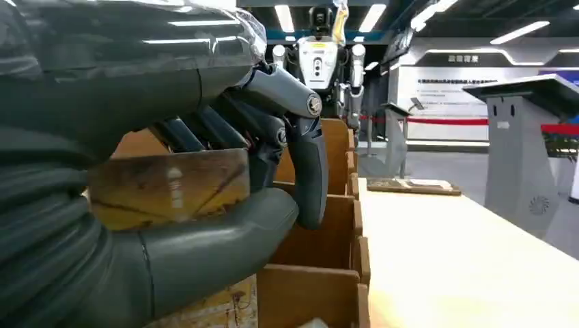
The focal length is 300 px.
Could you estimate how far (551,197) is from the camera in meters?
1.183

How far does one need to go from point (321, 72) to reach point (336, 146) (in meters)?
1.777

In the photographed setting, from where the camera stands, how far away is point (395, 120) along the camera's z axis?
3378 millimetres

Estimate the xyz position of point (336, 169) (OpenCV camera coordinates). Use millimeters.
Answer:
(50, 3, 305)

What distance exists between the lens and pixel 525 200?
1.172 metres

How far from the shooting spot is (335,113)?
2141 mm

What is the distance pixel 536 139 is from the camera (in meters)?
1.140

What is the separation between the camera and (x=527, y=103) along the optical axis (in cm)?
112.4

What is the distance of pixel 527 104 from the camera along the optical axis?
1124 mm

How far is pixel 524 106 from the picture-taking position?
112.4 cm

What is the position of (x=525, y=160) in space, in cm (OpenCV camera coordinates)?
(92.6, -2.2, 114.9)
